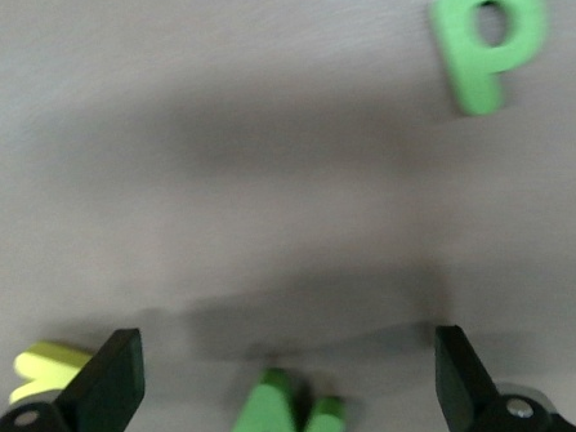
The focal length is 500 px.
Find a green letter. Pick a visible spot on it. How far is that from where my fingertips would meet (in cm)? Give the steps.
Where the fingertips would meet: at (289, 334), depth ≈ 16.4 cm
Green letter: at (472, 61), depth ≈ 13.3 cm
Ahead = object depth - fingertip depth = 13.3 - 16.4 = -3.1 cm
Right of the fingertips ≈ 5.1 cm
Down from the fingertips ≈ -8.4 cm
Distance = √(ahead² + right² + down²) = √((-3.1)² + 5.1² + (-8.4)²) = 10.3 cm
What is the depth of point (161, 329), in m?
0.159
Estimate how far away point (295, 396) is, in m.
0.161
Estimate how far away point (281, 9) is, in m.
0.139
